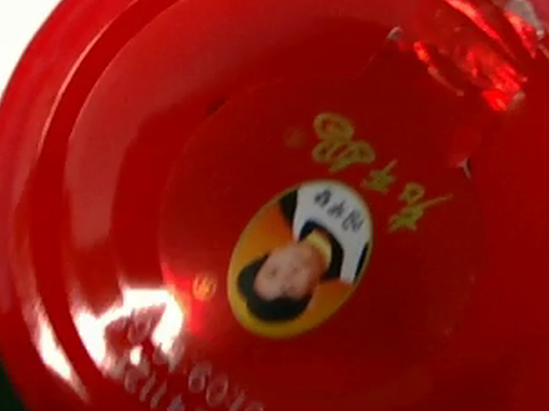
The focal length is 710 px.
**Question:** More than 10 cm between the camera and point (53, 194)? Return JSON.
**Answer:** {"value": false}

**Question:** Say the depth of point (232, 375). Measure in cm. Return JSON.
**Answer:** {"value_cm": 6.9}

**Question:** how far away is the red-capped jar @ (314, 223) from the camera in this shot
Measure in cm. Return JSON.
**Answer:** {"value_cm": 7.1}

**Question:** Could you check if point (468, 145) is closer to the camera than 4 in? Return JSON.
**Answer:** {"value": true}

